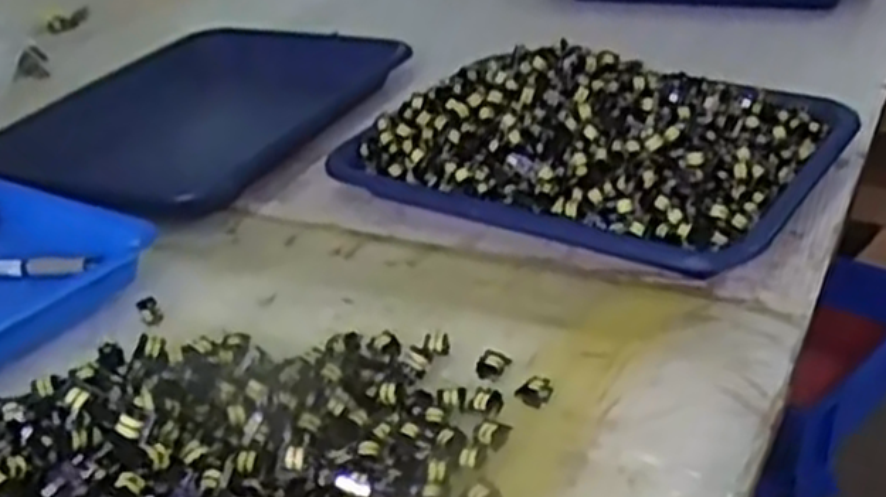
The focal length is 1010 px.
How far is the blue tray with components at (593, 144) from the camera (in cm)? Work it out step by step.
Opposite edges: (327, 171), (859, 124)
Physical span ≈ 38.8 cm
Span in pixels = sqrt((859 - 327)^2 + (171 - 124)^2) = 534 px
Depth = focal length * physical span / span in pixels = 1010 * 38.8 / 534 = 73.4 cm
